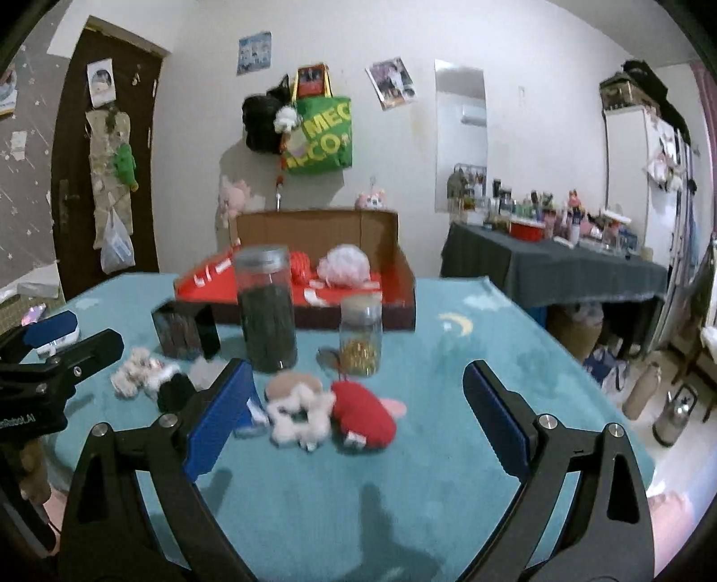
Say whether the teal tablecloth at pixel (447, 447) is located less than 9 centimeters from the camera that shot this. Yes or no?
No.
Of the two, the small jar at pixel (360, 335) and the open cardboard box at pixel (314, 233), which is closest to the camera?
The small jar.
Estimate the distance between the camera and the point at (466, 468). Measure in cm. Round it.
16 centimeters.
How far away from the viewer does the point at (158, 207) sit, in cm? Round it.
140 centimeters.
